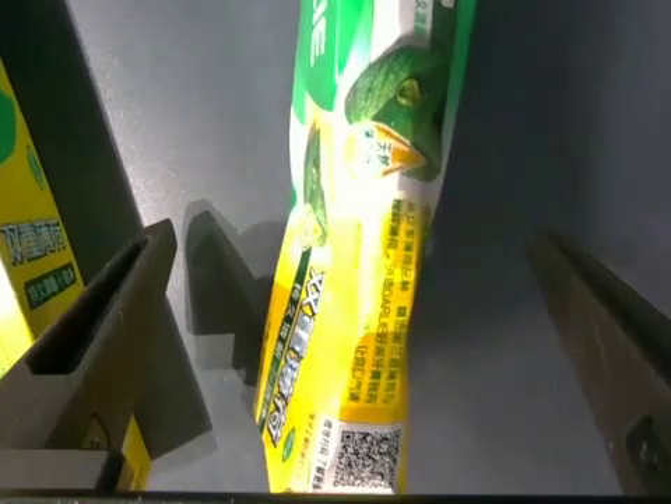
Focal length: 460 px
- distance from camera to pixel (69, 394): 3 inches
- pixel (52, 338) camera distance: 3 inches
- pixel (215, 158) depth estimate: 6 inches
- deeper object, pixel (587, 48) vs pixel (670, 475): pixel (587, 48)
- pixel (607, 177) depth (from camera): 6 inches
